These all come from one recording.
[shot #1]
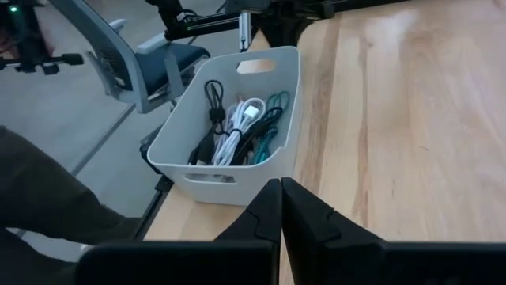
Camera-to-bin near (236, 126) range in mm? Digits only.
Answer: 330
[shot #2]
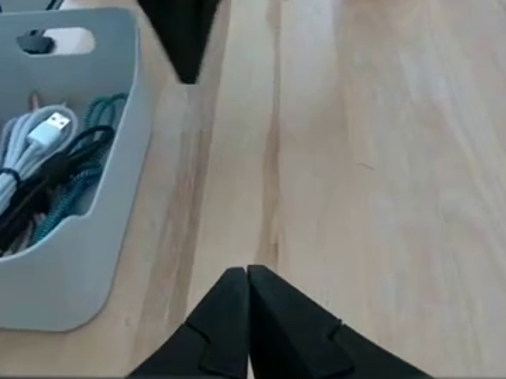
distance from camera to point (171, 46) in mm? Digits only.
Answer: 293
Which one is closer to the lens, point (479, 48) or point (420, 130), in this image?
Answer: point (420, 130)
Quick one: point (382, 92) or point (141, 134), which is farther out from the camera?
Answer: point (382, 92)
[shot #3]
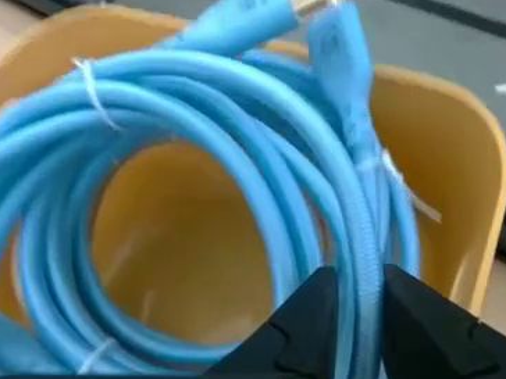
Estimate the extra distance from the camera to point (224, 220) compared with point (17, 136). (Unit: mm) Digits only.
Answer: 88
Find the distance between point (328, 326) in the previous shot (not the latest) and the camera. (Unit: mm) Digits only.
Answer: 73
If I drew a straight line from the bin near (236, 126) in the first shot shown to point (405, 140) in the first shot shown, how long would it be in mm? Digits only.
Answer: 197
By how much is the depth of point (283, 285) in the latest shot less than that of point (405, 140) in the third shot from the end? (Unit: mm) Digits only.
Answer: 169
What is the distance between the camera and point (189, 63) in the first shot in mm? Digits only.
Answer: 1346
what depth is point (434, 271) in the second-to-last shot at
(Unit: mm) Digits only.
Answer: 251
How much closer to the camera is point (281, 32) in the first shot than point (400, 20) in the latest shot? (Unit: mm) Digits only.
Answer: 1113
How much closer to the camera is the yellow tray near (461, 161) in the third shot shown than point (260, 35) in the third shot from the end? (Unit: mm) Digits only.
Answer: 426
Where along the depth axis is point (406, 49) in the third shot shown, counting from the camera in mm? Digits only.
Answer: 1411
